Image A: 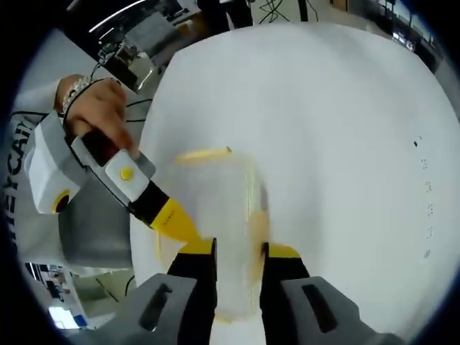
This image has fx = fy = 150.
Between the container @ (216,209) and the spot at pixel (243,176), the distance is 6.1 centimeters.
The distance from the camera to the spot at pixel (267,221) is 19.0 centimeters.
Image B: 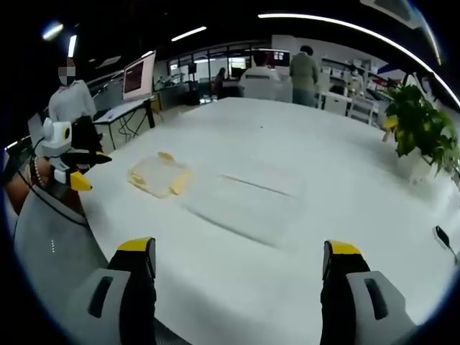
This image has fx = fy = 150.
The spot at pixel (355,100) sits 186.3 centimeters from the camera.
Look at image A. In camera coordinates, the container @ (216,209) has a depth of 21.4 centimeters.
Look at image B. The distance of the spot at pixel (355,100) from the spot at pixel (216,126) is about 282.2 centimeters.
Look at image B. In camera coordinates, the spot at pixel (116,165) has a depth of 39.9 centimeters.
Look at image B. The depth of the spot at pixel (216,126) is 57.7 centimeters.
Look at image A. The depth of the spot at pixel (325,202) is 17.2 centimeters.
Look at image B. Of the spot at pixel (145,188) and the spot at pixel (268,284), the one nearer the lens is the spot at pixel (268,284).
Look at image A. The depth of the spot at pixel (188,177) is 24.2 centimeters.
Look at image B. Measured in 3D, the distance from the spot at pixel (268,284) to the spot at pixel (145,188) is 30.6 centimeters.
